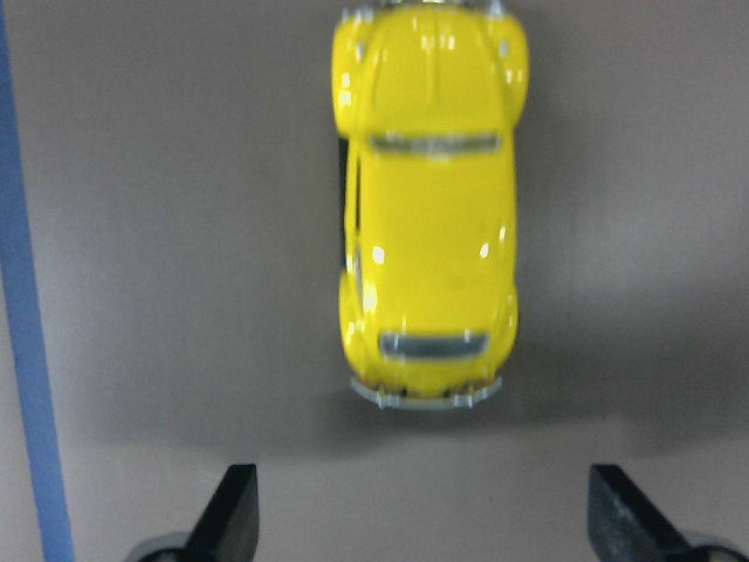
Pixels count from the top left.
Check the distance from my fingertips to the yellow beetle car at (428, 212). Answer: 0.082 meters
